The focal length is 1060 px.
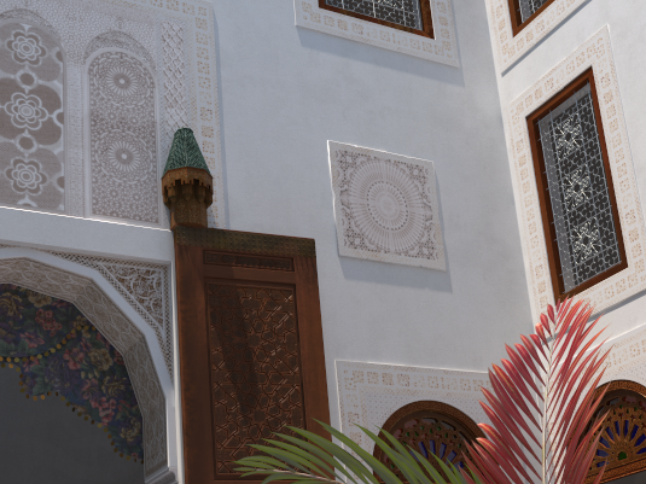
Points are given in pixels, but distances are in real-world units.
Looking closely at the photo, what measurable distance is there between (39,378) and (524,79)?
2.72 metres

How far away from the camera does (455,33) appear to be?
540 centimetres

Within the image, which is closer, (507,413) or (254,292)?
(507,413)

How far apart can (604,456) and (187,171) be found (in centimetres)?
209

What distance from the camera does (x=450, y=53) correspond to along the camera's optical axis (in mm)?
5319

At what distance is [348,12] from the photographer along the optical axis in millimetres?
5097

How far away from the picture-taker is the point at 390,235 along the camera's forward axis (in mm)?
4674

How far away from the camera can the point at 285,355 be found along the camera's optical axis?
4052mm

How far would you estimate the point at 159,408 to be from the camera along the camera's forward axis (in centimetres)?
392

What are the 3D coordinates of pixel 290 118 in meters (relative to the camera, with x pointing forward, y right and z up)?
(4.68, -0.14, 0.52)

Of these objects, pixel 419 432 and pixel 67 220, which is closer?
pixel 67 220

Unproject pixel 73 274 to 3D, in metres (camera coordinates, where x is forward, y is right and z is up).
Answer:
(3.93, -0.91, -0.12)

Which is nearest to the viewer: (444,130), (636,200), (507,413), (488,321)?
(507,413)

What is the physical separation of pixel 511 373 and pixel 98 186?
170 centimetres

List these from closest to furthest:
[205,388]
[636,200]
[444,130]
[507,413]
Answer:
[507,413], [205,388], [636,200], [444,130]

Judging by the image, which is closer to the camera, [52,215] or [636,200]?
[52,215]

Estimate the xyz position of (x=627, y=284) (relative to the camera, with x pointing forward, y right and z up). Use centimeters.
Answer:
(438, 127, -18)

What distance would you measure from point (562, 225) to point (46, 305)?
2388 mm

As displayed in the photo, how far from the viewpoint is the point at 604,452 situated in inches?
173

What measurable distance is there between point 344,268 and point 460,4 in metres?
1.76

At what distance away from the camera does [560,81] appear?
4956 mm

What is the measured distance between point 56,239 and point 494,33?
264 centimetres

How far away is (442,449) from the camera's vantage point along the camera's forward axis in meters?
4.39
